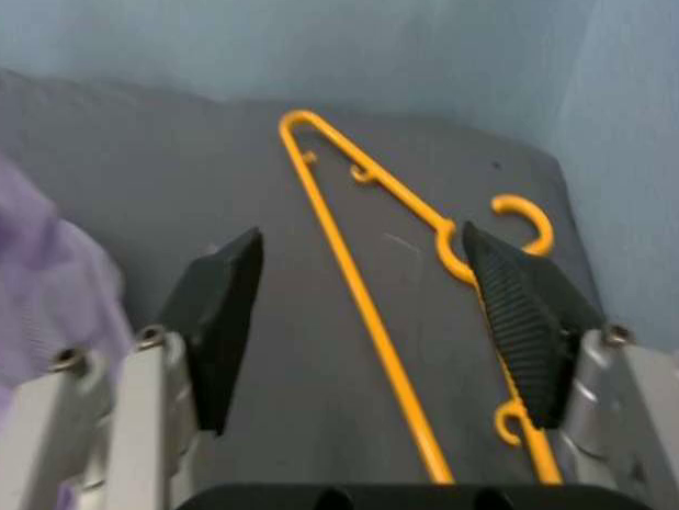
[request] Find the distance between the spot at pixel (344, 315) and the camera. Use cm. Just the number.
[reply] 29.3
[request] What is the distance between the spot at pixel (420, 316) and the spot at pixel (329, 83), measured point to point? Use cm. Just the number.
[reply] 30.5
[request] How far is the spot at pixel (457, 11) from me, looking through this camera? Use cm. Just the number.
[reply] 41.6
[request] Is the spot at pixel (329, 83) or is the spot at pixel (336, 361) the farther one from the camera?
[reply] spot at pixel (329, 83)
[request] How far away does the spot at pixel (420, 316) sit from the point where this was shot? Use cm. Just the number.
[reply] 29.2
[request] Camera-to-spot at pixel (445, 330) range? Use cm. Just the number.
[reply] 28.5
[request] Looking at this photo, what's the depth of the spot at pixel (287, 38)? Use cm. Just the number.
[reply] 47.6
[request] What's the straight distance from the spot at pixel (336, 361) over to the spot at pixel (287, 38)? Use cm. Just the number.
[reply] 35.1
